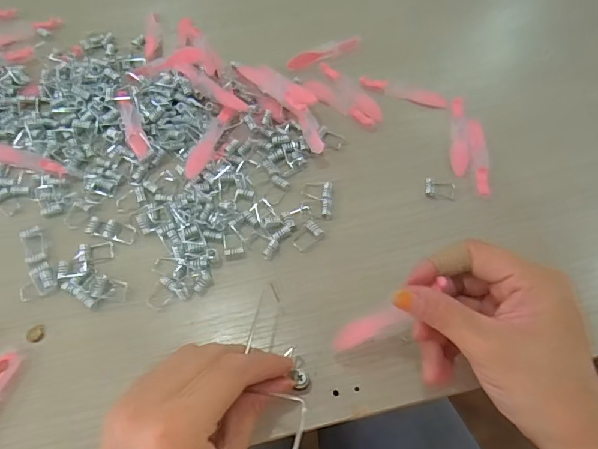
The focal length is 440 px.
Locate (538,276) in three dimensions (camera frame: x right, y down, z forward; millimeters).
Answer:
(121, 26, 224)

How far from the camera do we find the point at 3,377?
0.890ft

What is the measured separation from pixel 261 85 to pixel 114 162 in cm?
13.5

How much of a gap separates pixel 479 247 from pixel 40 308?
0.280m

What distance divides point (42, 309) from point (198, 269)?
0.348ft

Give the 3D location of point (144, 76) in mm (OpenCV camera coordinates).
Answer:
(-135, -129, 388)

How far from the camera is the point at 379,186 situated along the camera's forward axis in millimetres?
350

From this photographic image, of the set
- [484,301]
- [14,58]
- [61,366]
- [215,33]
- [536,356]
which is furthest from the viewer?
[215,33]

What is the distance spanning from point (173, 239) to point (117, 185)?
7.2cm

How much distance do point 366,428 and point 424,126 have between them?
297mm

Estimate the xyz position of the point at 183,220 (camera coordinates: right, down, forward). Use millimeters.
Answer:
(-83, -3, 321)

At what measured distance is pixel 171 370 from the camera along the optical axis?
23.2 centimetres

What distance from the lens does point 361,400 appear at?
27.2 centimetres

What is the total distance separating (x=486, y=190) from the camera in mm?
338

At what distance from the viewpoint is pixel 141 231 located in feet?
1.066

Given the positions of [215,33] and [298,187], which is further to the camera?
[215,33]

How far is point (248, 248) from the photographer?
12.54 inches

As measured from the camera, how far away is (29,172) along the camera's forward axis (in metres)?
0.345

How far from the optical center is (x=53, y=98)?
38.0 centimetres

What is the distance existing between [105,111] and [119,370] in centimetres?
20.9

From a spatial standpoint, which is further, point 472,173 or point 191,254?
point 472,173

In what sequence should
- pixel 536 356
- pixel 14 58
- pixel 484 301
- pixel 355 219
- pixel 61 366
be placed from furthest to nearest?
1. pixel 14 58
2. pixel 355 219
3. pixel 61 366
4. pixel 484 301
5. pixel 536 356

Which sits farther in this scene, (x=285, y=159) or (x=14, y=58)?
(x=14, y=58)
